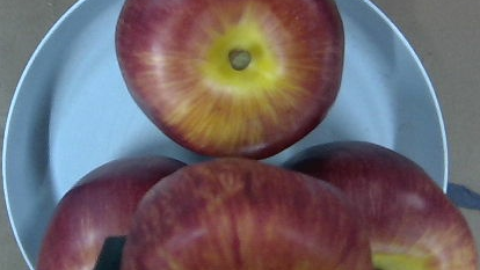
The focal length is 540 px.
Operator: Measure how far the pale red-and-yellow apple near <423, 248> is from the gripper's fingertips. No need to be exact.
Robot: 6 cm
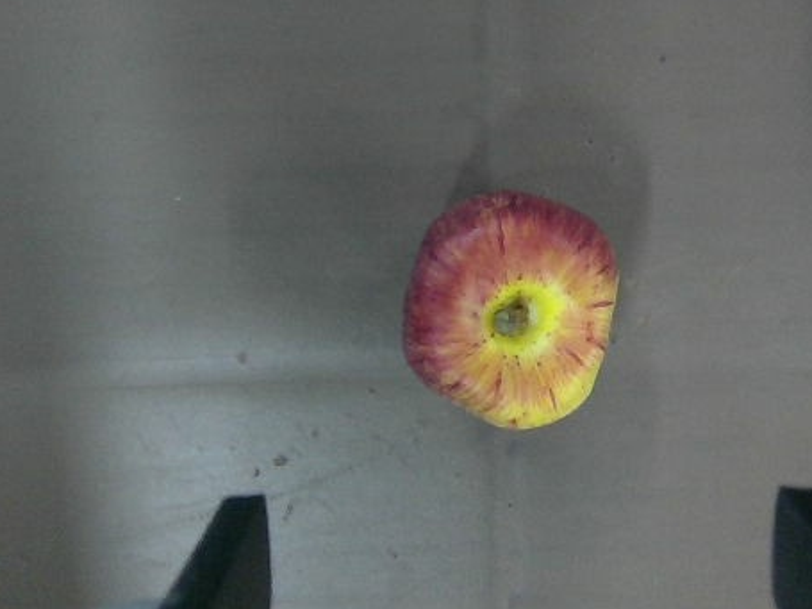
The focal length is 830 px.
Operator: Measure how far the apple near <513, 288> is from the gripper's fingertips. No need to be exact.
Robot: 8 cm
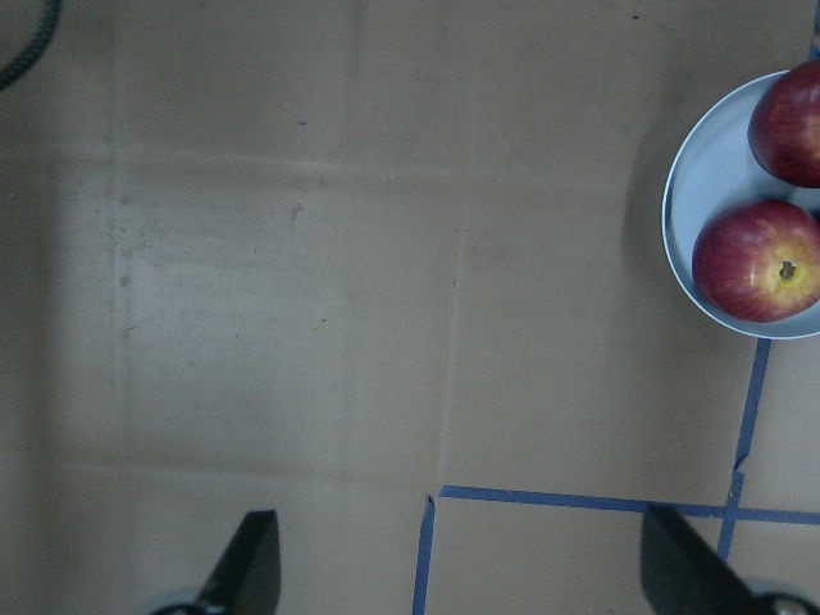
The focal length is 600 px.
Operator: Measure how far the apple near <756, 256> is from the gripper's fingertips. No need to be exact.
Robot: 30 cm
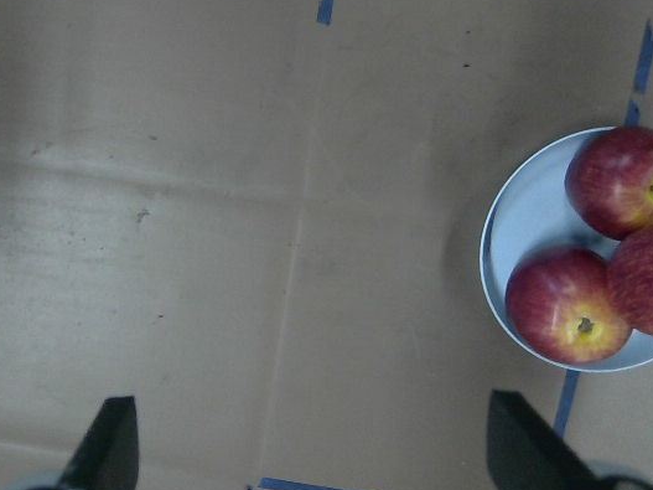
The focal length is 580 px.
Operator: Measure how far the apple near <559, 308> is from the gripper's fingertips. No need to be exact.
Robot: 28 cm
